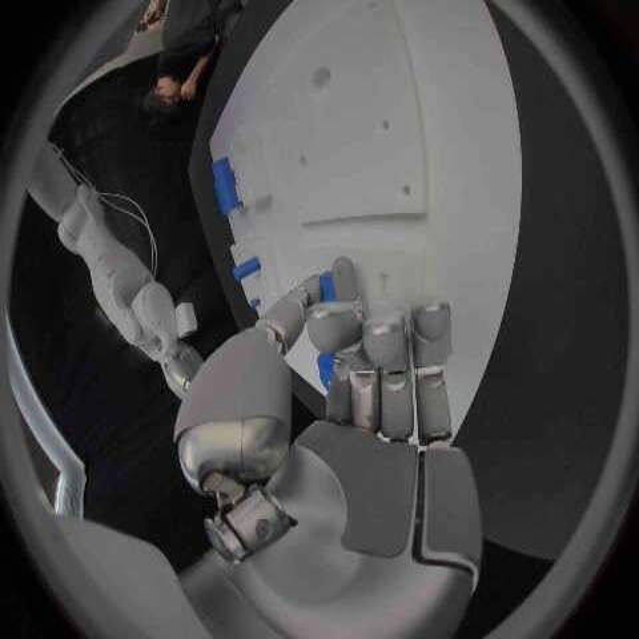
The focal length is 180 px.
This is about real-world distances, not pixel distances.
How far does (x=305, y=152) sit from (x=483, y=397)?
0.207 m

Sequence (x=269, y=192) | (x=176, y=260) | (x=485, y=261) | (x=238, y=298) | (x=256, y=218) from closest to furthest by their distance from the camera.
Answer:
1. (x=485, y=261)
2. (x=269, y=192)
3. (x=256, y=218)
4. (x=238, y=298)
5. (x=176, y=260)

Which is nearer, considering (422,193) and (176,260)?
(422,193)

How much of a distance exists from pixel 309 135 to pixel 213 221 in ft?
1.413

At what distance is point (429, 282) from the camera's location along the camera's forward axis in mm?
105

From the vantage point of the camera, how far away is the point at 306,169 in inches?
5.01

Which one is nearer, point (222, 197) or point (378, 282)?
point (378, 282)

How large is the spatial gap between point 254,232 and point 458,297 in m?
0.254

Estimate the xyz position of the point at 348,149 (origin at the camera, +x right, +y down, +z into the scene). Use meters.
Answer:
(0.015, -0.087, 0.097)

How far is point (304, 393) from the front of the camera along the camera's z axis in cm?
42.8

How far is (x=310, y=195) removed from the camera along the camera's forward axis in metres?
0.136

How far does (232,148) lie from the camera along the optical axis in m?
0.175

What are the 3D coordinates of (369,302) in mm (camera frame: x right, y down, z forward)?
(35, -11, 139)

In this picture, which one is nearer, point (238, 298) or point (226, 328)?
point (238, 298)

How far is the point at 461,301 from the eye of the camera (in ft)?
0.308

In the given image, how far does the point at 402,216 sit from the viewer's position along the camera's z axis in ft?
0.329

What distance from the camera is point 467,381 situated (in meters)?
0.109

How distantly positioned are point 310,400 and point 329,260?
12.73 inches

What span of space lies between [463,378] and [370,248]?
10.4 centimetres

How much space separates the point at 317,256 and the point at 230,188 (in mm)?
159

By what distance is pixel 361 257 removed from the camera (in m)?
0.127

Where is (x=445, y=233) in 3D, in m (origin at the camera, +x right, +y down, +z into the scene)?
(0.069, -0.039, 0.086)

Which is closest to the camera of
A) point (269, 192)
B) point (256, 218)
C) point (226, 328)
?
point (269, 192)
